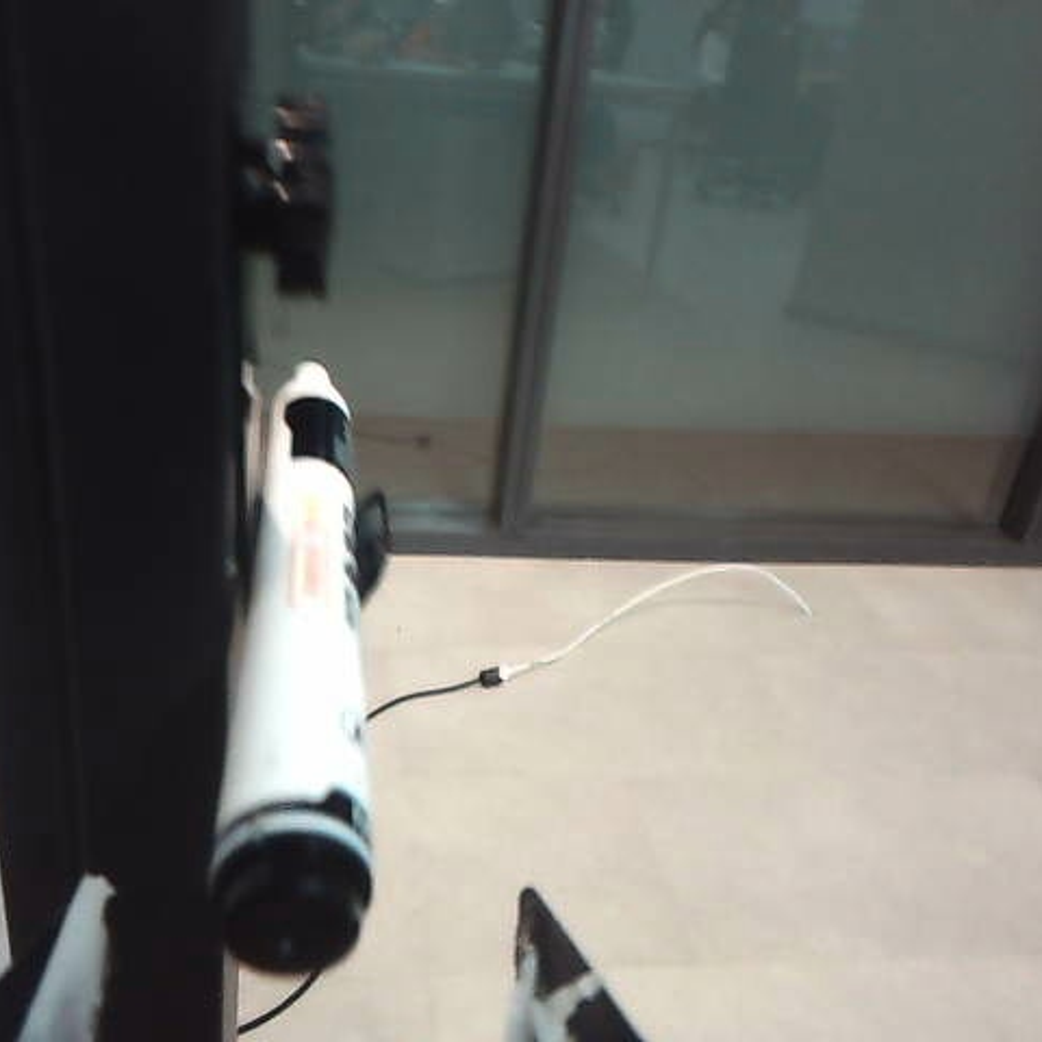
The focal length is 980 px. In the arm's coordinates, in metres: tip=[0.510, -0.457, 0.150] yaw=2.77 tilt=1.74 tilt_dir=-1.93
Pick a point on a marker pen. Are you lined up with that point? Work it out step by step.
Marker pen: at (294, 674)
Going straight down, the gripper lands at: (315, 902)
Gap right in the image ≈ -0.004 m
Gap up in the image ≈ 0.020 m
Image right, in the arm's axes = (cos(yaw), sin(yaw)) = (cos(2.77), sin(2.77)) = (-0.932, 0.363)
Image up, in the arm's axes = (-sin(yaw), cos(yaw)) = (-0.363, -0.932)
Move = gap right × image right + gap up × image up = -0.004 × (-0.932, 0.363) + 0.020 × (-0.363, -0.932) = (-0.004, -0.020) m
Target = tip + move = (0.510, -0.457) + (-0.004, -0.020) = (0.506, -0.477) m
Length of the move = √((-0.004)² + (-0.020)²) = 0.02040 m
Lined up (within 0.02 m)? 0.02040 ≥ 0.02, so no
